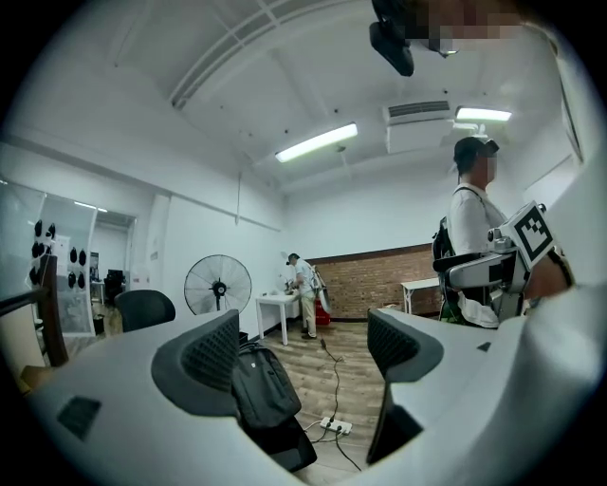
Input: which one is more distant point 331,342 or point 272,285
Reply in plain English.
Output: Point 272,285, it's more distant.
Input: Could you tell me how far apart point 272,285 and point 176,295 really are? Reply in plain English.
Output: About 1.79 m.
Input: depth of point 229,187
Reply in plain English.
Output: Close to 2.10 m.
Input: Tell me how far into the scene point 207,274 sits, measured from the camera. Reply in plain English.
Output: It's about 1.41 m away.
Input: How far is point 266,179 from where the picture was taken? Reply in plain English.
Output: 2.99 m or so.
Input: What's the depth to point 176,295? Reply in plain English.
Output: 1.23 m from the camera.
